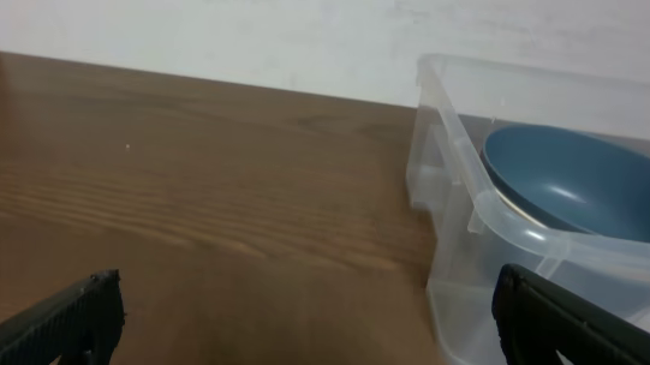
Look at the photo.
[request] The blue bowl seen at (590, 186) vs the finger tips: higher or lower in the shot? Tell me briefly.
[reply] The blue bowl seen at (590, 186) is higher in the shot.
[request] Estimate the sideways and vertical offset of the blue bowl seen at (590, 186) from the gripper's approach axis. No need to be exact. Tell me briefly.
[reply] Shift 27 centimeters right and 11 centimeters down.
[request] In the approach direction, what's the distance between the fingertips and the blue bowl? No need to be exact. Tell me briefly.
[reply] The blue bowl is 23 centimeters ahead.
